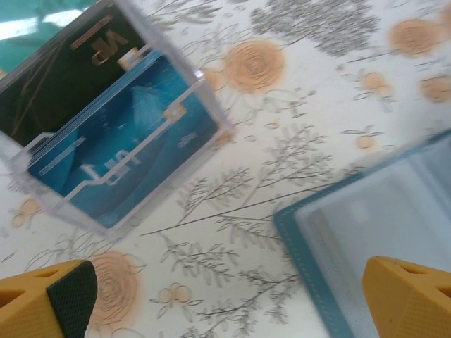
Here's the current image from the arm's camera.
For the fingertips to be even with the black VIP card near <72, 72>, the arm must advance 8.2 centimetres.
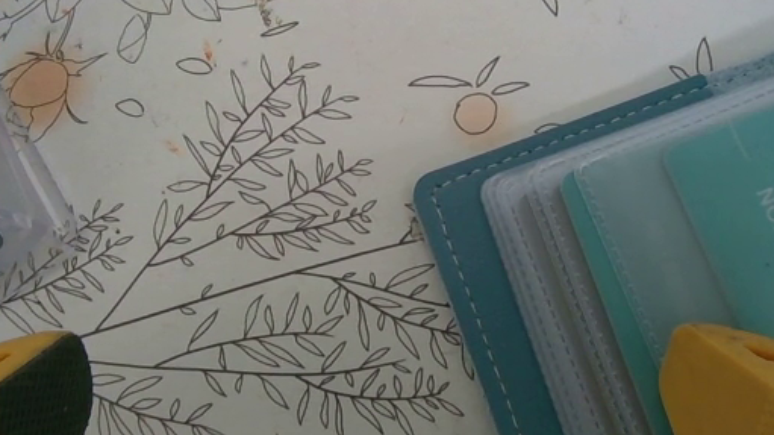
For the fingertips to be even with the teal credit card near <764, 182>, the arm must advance 1.5 centimetres.
